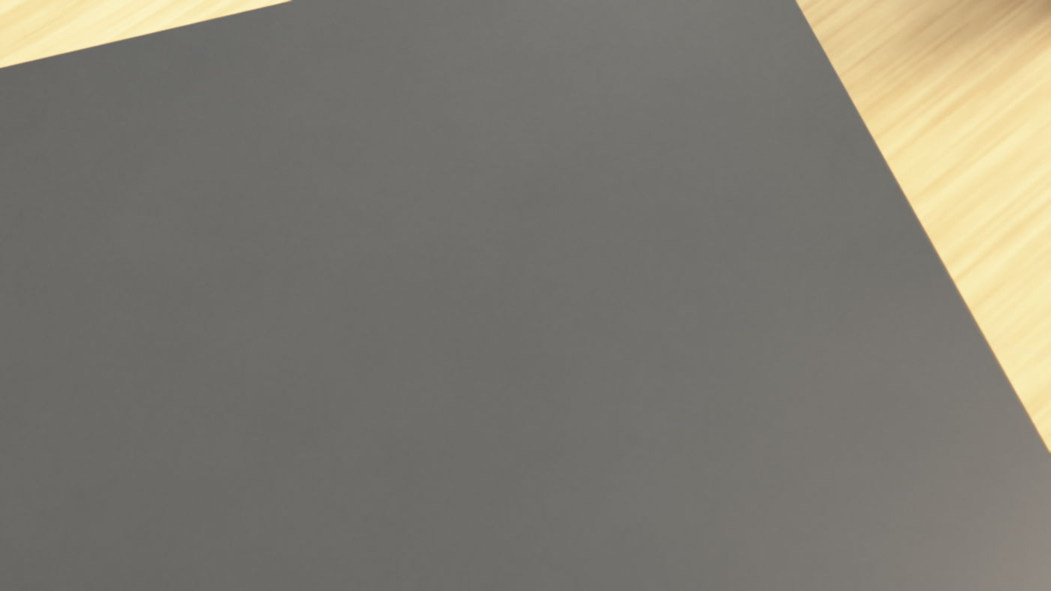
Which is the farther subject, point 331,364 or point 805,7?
point 805,7

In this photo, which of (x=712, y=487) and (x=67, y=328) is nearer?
(x=712, y=487)

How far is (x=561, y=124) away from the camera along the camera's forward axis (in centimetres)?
28.1

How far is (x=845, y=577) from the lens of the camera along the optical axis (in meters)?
0.230

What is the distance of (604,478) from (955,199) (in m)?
0.106

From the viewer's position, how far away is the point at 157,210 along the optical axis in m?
0.273

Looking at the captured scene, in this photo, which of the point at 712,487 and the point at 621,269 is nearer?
the point at 712,487

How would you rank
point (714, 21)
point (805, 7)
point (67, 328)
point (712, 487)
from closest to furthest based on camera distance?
point (712, 487), point (67, 328), point (714, 21), point (805, 7)

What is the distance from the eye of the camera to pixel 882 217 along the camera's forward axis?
0.267 metres

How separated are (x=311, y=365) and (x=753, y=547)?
0.230 feet

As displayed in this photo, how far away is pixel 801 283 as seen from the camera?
0.260 m

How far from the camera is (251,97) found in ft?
0.942

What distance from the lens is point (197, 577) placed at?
0.769 ft

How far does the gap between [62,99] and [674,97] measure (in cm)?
10.2

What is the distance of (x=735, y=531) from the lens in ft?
0.772

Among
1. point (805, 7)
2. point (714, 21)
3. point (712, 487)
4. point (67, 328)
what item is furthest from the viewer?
point (805, 7)

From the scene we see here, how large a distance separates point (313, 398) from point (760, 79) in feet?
0.305

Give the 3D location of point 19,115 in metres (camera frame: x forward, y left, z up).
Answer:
(0.287, 0.084, 0.030)

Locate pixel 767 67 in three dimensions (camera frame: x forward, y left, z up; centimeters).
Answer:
(28.7, -4.0, 3.8)

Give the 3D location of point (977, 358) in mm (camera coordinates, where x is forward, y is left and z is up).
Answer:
(250, -66, -9)

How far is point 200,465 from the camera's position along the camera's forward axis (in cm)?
24.5

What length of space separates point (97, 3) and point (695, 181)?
0.144 meters

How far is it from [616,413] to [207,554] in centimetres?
6.1
